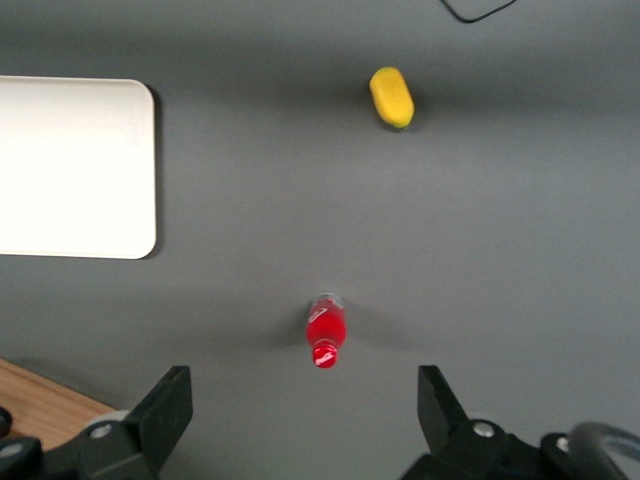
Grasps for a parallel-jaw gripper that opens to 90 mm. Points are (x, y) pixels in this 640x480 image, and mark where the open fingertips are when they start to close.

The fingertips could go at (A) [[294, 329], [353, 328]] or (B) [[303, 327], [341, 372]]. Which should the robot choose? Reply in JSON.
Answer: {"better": "B", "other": "slips"}

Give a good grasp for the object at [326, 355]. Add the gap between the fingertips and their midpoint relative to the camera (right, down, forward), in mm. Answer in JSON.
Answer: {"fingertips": [[297, 350], [355, 347]], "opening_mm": 68, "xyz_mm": [2, 127, 448]}

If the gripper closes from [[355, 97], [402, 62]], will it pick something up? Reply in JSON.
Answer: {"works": true}

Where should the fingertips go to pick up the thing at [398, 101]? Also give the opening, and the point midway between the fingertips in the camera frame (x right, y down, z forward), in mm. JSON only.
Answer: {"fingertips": [[369, 111], [409, 92]], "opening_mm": 64, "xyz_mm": [94, -200, 556]}

